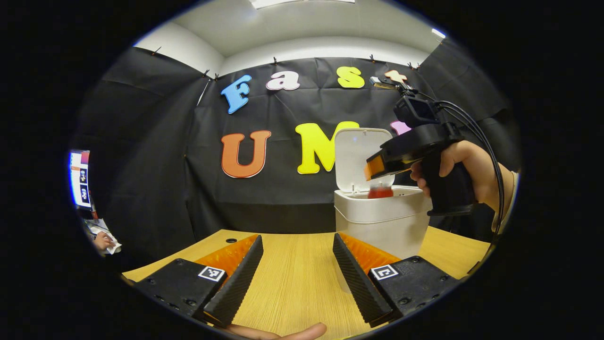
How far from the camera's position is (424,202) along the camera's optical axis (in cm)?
20.1

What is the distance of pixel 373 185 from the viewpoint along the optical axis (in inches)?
15.21

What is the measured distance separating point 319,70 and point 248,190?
0.948 metres

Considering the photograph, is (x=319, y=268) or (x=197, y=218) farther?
(x=197, y=218)

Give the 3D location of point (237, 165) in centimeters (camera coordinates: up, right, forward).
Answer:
(4.7, -32.7, 73.7)

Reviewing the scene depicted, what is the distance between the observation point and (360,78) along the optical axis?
0.747 m

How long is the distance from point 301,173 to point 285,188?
11.5cm

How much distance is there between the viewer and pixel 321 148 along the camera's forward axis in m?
0.738

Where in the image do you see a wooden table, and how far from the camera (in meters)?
[302, 278], 0.321 meters

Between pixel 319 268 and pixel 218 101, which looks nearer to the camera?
pixel 319 268

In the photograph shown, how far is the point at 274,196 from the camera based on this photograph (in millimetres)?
714

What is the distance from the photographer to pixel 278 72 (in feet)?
2.599

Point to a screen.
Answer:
(79, 178)

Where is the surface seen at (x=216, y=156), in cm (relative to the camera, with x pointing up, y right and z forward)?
(10.5, -45.4, 73.0)

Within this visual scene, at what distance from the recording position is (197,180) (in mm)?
696

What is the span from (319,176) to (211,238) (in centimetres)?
63.0

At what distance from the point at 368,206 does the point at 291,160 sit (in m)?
0.573

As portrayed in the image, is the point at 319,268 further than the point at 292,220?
No

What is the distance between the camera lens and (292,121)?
0.761 m
